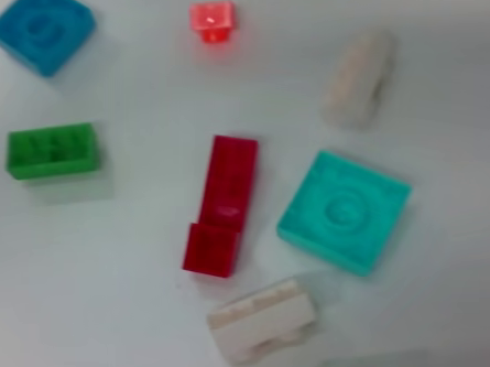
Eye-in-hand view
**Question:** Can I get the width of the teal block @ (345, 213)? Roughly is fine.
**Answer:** 3 cm or so.

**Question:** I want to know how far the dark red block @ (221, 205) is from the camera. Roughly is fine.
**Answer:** Looks like 22 cm.

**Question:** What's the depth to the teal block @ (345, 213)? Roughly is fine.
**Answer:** 21 cm.

